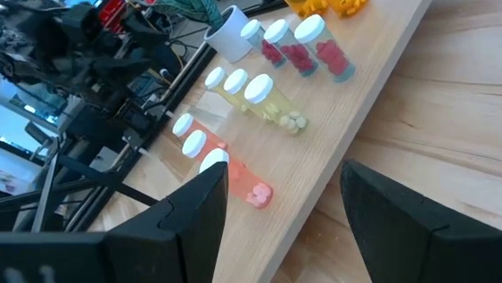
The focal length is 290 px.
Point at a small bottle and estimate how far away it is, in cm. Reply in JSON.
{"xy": [313, 34], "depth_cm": 24.2}
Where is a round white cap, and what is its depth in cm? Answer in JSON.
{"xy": [194, 144], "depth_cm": 26.4}
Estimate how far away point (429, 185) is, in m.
0.21
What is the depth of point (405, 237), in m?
0.07
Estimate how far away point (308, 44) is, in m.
0.25
